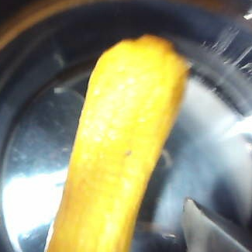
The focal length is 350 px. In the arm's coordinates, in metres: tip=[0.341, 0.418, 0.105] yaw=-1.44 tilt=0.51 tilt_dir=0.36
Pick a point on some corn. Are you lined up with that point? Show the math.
Corn: pixel (119, 179)
Where the gripper would land: (81, 207)
Offset right in the picture ≈ 0.014 m
Offset up in the picture ≈ 0.010 m
Picture right, in the arm's axes = (cos(yaw), sin(yaw)) = (cos(-1.44), sin(-1.44)) = (0.130, -0.991)
Picture up, in the arm's axes = (-sin(yaw), cos(yaw)) = (0.991, 0.130)
Move = offset right · picture right + offset up · picture up = 0.014 · (0.130, -0.991) + 0.010 · (0.991, 0.130) = (0.012, -0.013) m
New position = tip + move = (0.341, 0.418) + (0.012, -0.013) = (0.353, 0.405) m
Length of the move = √(0.012² + (-0.013)²) = 0.018 m
Lined up (within 0.02 m)? 0.018 < 0.02, so yes
